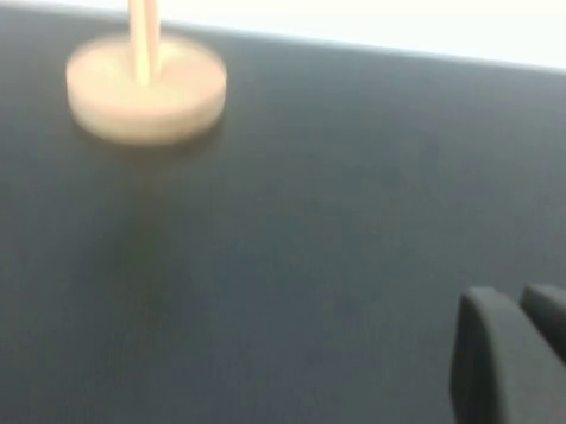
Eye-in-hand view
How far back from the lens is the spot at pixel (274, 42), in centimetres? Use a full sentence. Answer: The camera is separated from the spot at pixel (274, 42) by 57.6cm.
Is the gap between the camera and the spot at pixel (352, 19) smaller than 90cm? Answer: yes
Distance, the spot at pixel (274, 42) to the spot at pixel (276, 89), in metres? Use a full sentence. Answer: From the spot at pixel (274, 42) to the spot at pixel (276, 89) it is 0.075m.
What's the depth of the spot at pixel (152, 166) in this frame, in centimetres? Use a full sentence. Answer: In camera coordinates, the spot at pixel (152, 166) has a depth of 42.6cm.
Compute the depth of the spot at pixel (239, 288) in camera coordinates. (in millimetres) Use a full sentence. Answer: The spot at pixel (239, 288) lies at roughly 351mm from the camera.
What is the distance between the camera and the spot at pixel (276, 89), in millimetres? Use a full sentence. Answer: The spot at pixel (276, 89) has a depth from the camera of 518mm.
